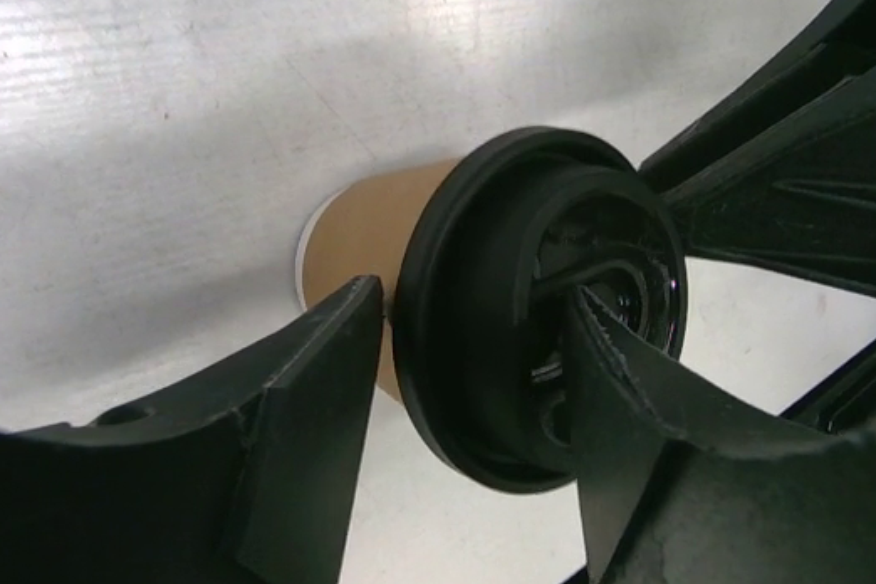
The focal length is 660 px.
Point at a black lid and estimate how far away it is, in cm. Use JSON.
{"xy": [495, 316], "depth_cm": 13.6}
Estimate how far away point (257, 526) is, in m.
0.08
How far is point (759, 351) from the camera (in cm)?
39.6
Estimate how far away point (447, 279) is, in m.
0.14
